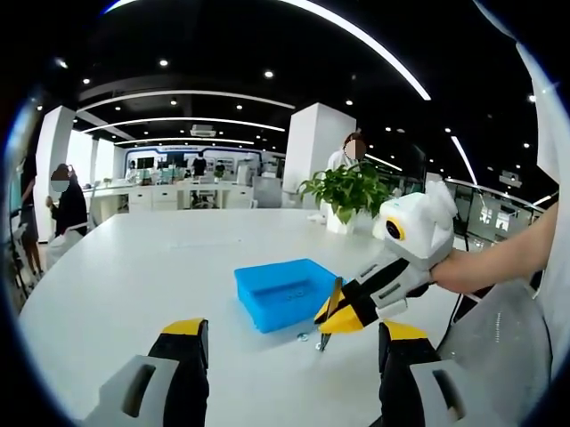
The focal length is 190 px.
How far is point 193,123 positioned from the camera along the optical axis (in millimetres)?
4069

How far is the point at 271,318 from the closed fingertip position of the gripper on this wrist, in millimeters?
143

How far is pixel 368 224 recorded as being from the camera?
1.141 metres

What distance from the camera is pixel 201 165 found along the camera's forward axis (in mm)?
4516

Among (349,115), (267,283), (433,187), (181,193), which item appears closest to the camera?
(433,187)

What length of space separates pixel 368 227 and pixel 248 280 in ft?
2.950

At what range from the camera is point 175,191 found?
218.6 cm

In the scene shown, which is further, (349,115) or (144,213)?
(349,115)

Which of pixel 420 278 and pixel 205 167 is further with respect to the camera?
pixel 205 167

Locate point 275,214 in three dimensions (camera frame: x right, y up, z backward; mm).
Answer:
(-110, 95, -1066)

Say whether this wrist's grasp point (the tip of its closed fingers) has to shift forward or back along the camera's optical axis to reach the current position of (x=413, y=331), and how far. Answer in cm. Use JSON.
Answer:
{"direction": "back", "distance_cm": 3.3}

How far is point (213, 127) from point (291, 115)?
7.489 ft

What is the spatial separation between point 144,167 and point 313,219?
548.3cm

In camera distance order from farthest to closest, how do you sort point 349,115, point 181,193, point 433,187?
point 349,115 > point 181,193 > point 433,187

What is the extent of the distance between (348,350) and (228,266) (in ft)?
1.085

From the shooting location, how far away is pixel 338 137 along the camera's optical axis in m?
3.234

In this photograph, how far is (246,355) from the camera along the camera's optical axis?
203 mm

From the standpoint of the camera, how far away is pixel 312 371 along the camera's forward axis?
0.623 ft

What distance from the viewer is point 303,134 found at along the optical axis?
331.2 centimetres

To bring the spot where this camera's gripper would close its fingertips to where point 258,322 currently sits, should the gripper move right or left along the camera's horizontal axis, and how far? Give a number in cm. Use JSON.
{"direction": "left", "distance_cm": 5.6}

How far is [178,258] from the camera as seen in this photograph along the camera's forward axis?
0.424m

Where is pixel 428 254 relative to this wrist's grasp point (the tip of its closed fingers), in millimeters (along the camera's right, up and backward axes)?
(120, 37, -25)

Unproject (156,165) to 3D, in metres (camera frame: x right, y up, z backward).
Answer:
(-4.092, 1.966, -4.158)

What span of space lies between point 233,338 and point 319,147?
11.204ft

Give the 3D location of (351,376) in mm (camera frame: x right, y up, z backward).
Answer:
(73, -188, -180)

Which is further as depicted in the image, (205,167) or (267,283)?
(205,167)

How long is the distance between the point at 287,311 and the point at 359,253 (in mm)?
444
